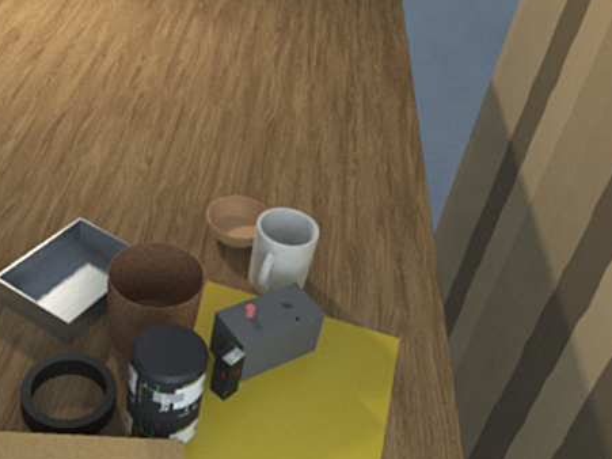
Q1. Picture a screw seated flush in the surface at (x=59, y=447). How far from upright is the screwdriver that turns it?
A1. 0°

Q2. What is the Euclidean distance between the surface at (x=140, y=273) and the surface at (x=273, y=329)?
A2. 17.3 centimetres

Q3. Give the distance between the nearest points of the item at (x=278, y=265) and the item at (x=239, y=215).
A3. 1.2 centimetres

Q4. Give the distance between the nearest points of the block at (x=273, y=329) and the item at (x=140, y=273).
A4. 1.9 centimetres

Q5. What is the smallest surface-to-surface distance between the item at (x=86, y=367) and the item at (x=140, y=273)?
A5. 3.6 centimetres

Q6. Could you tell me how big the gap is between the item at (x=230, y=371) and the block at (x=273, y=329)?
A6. 0.5 centimetres

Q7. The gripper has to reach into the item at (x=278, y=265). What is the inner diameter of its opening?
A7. 6.8 centimetres

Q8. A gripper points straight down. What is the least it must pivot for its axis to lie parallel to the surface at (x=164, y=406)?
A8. 0°

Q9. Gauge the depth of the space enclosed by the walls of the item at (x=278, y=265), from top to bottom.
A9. 7.8 centimetres

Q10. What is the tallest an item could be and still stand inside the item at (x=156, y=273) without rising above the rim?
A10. 8.5 centimetres

